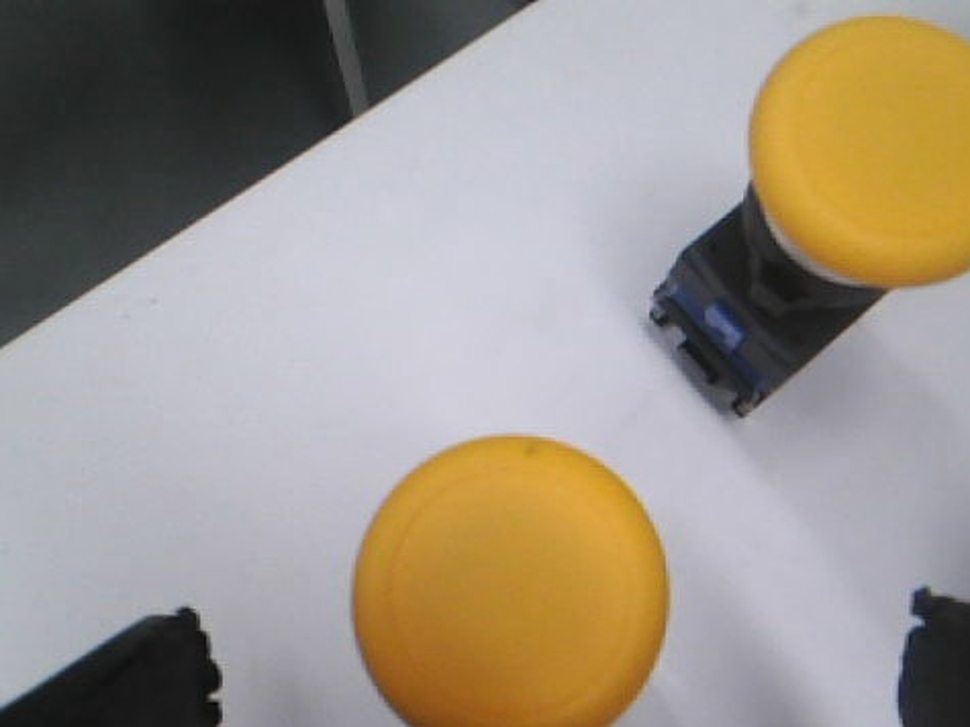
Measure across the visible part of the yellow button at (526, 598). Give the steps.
Actual size ~ 3.8 cm
Edges: (354, 598), (666, 598)
Size in pixels = 666 - 354 = 312 px
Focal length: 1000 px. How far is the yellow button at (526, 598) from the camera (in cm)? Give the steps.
Distance = focal length * actual size / size in pixels = 1000 * 3.8 / 312 = 12.2 cm
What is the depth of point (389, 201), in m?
0.207
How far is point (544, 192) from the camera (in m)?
0.210
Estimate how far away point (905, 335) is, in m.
0.209
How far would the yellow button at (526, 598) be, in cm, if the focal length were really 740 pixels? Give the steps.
Distance = focal length * actual size / size in pixels = 740 * 3.8 / 312 = 9.0 cm
